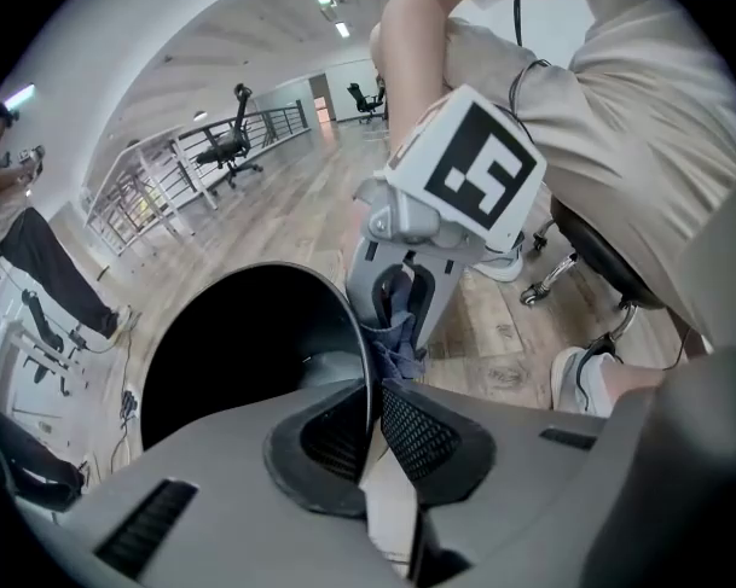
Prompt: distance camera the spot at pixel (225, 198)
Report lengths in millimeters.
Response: 1393 millimeters

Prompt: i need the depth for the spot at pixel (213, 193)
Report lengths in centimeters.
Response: 166.0 centimeters

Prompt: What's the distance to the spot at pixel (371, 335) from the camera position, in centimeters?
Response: 14.8 centimeters

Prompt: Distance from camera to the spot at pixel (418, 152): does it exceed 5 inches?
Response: no

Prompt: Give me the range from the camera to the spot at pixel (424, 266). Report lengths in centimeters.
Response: 13.9 centimeters

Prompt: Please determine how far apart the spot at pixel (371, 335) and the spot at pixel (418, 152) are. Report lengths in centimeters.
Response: 12.8 centimeters

